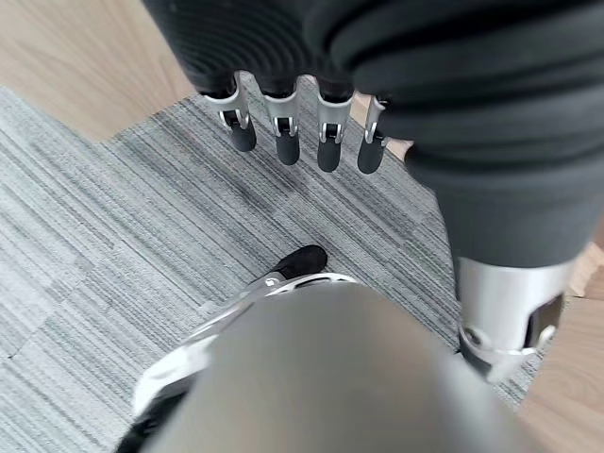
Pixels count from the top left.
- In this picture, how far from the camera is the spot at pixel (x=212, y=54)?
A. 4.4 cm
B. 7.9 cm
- B. 7.9 cm
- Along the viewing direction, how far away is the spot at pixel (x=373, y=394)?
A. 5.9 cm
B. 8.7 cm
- B. 8.7 cm
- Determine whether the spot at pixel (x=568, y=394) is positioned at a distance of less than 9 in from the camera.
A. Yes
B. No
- B. No
